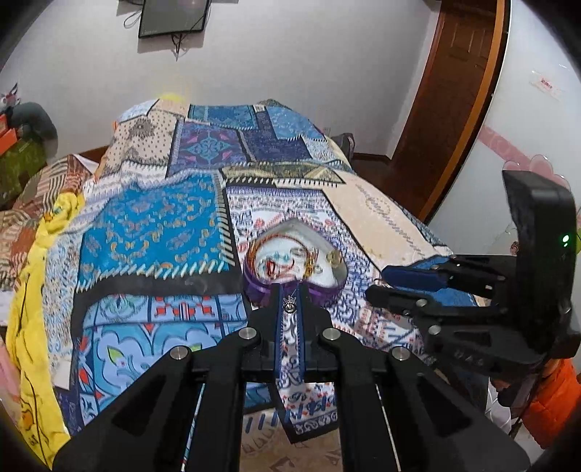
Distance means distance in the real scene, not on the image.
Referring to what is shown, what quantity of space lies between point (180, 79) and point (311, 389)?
1.55 m

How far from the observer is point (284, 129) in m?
0.73

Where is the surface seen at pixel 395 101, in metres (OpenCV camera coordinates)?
(1.005, -1.276, 1.695)

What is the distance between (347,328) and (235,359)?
6.33 inches

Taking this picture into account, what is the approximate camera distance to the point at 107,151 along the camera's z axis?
1.475ft

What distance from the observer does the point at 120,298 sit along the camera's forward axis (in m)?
0.16

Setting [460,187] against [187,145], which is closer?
[187,145]

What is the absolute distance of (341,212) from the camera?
359 millimetres

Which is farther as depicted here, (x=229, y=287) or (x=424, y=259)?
(x=424, y=259)

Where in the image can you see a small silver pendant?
(289, 304)

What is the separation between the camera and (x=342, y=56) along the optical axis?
49.32 inches

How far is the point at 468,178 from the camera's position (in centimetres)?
90.8

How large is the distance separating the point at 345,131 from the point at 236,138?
1.49 m

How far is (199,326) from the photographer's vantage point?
0.17 m

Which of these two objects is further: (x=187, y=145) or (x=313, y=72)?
(x=313, y=72)

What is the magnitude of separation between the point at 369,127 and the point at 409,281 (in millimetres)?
2075

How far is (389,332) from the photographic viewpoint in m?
0.20

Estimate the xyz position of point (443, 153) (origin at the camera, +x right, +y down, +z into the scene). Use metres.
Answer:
(1.275, -0.680, 1.468)
